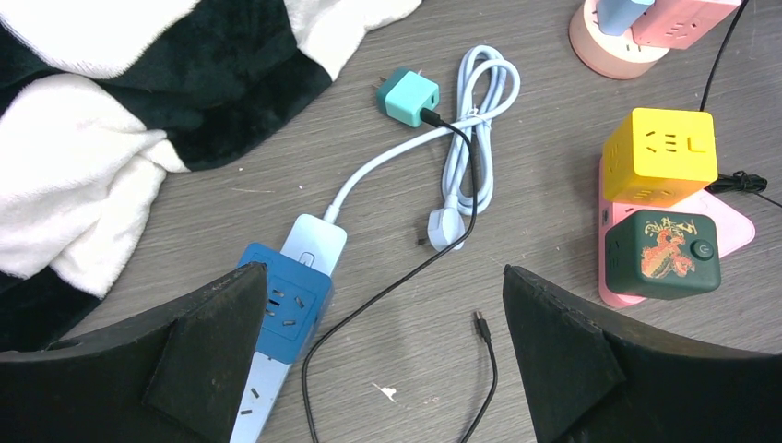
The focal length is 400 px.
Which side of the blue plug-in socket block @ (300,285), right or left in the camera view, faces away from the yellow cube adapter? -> left
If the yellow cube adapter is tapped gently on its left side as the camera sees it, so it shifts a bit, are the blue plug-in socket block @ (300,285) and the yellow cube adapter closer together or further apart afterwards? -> further apart
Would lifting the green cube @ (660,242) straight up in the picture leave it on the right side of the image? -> yes
